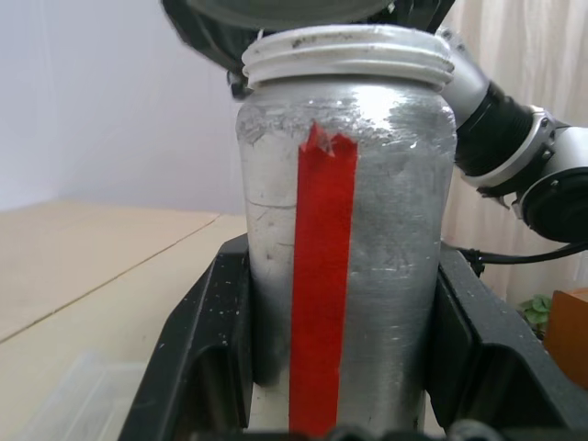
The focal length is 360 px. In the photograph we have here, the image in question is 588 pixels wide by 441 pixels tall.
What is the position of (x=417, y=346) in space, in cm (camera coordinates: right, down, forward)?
(2.4, 2.4, 7.0)

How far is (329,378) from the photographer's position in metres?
0.066

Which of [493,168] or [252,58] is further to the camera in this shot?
[493,168]

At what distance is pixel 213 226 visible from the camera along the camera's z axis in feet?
1.990

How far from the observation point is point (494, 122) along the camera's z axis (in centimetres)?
24.1

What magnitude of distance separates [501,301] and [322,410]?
39 mm

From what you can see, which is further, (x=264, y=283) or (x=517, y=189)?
(x=517, y=189)

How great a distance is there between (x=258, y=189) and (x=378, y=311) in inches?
1.20

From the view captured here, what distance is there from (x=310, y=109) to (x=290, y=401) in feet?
0.175

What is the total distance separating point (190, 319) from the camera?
63mm

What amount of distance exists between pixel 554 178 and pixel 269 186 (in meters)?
0.257

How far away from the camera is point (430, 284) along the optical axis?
2.66 inches

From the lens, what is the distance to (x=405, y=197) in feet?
0.197

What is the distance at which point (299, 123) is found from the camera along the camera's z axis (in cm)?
5.9

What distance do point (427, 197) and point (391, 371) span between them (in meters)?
0.034

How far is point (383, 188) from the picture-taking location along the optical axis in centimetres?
5.9

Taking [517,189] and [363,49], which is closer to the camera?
[363,49]

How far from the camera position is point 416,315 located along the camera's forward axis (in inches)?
2.62

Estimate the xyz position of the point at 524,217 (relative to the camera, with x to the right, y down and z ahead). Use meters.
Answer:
(0.174, -0.003, 0.270)

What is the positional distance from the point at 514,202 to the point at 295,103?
0.276 metres

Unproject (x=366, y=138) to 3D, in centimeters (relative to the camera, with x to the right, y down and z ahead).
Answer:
(1.1, -1.3, 5.7)
